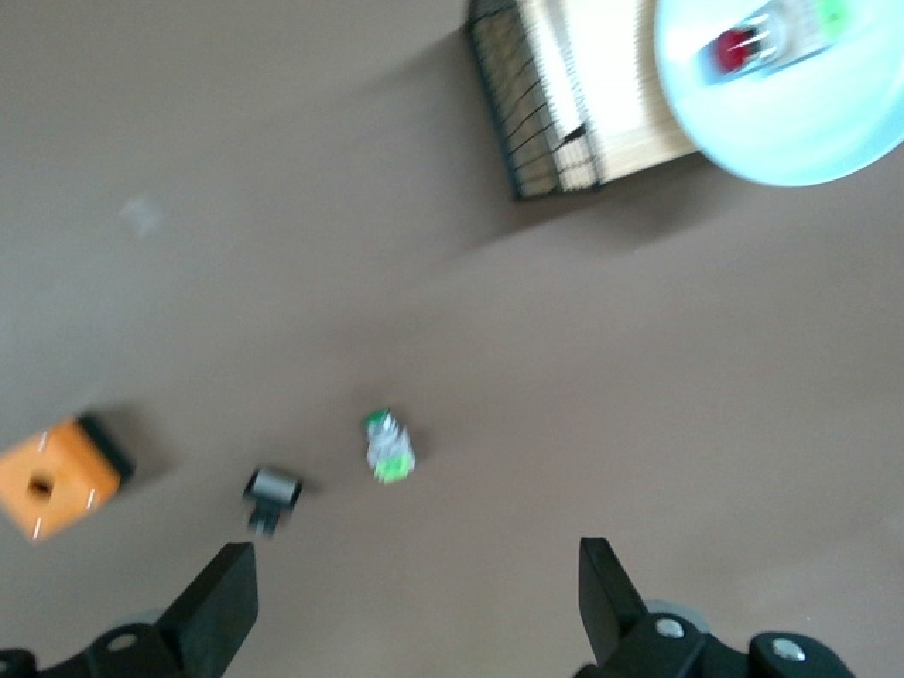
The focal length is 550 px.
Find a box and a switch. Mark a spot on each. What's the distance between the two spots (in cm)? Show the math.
Box: at (50, 482), depth ≈ 48.1 cm
Switch: at (389, 445), depth ≈ 53.0 cm
Gap in the image plane ≈ 29.6 cm
Depth gap = 53.0 − 48.1 = 4.9 cm
Distance = √(gap in the image plane² + depth gap²) = √(29.6² + 4.9²) = 30.0 cm
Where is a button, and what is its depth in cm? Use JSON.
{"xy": [742, 48], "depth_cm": 32.0}
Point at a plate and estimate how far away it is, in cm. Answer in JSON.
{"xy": [798, 141], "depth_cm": 35.0}
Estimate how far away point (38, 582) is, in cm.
57.2
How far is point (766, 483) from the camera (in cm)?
59.1
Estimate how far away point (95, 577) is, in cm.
57.4
